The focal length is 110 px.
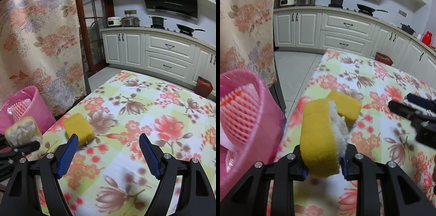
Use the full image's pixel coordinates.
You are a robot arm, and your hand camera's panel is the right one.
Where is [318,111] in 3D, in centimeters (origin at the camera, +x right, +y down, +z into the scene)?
(-0.8, 0.3, 8.8)

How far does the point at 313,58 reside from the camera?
1514 millimetres

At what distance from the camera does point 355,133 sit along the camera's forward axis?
0.650 ft

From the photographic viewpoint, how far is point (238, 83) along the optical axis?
0.179 meters

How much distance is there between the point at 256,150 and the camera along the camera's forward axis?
0.099 metres

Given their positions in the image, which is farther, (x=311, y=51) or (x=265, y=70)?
(x=311, y=51)

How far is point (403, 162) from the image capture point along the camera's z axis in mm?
165

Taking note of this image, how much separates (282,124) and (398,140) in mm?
247

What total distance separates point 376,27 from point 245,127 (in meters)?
1.674

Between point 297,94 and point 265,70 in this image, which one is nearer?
point 265,70

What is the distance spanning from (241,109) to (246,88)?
0.029 metres

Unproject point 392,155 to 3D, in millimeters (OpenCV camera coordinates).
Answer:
(128, 93, 175)

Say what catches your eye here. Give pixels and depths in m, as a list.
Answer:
- floral tablecloth [379,91]: 0.283 m
- yellow sponge [318,136]: 0.070 m

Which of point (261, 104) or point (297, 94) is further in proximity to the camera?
point (297, 94)

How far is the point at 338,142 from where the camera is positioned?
0.071 metres

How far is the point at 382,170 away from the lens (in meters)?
0.063

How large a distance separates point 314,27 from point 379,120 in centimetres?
156.9

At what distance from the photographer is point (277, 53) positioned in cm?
155.0
